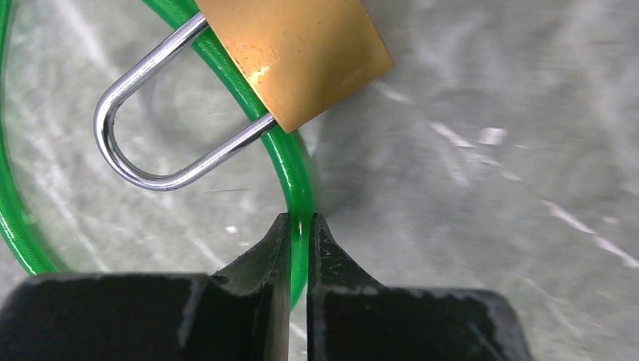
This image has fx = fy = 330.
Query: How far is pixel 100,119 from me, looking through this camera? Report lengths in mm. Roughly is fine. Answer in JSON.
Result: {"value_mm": 134}
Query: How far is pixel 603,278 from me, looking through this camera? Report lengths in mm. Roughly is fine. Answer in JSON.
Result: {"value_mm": 143}
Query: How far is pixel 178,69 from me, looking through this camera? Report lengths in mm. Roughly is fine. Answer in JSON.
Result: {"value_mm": 137}
